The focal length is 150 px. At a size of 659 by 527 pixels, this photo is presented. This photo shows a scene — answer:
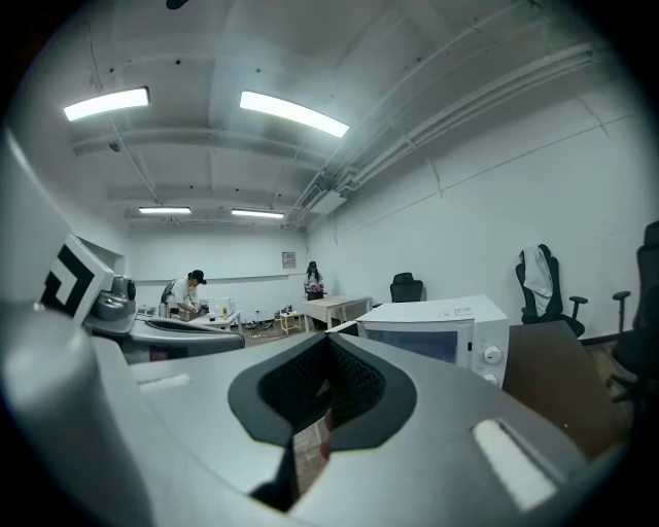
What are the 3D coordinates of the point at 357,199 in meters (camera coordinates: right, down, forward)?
(0.597, -1.284, 3.230)

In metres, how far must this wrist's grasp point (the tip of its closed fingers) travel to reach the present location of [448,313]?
0.440

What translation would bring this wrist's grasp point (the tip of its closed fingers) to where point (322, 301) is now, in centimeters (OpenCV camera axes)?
(-14.2, 80.4, 294.5)

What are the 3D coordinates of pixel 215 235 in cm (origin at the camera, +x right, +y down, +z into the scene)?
(-337.2, -68.1, 396.7)

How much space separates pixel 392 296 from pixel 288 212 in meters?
3.069

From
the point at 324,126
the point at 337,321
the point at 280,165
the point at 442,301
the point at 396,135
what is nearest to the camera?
the point at 442,301

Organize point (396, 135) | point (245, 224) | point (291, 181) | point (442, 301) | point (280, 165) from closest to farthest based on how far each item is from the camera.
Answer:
point (442, 301)
point (396, 135)
point (280, 165)
point (291, 181)
point (245, 224)

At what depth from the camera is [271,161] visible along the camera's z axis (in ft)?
8.496

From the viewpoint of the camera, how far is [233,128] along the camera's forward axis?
1.733 m

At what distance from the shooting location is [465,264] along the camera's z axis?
5.172 feet

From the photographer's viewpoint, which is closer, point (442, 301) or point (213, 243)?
point (442, 301)

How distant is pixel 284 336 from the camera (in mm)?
3165

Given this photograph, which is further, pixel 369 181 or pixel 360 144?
pixel 369 181

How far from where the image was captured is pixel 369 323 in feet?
1.538

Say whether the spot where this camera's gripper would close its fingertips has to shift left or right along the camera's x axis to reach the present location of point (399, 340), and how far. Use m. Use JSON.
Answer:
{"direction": "right", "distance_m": 0.310}

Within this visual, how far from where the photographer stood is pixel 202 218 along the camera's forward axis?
3518mm

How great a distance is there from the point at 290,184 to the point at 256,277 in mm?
2842

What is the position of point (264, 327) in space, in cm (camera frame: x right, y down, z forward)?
(-176.8, 186.3, 378.5)

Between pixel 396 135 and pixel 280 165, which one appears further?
pixel 280 165

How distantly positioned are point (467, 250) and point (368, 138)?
2.316 meters

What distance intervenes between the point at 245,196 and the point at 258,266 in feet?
6.828

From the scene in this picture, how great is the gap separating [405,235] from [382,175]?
1236 mm

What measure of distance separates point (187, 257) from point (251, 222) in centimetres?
215.2

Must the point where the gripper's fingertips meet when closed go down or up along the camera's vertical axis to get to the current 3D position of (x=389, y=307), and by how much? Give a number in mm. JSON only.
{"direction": "down", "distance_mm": 153}

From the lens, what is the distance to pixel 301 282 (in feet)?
16.819

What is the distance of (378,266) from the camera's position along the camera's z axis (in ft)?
9.236

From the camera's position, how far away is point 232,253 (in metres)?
4.155
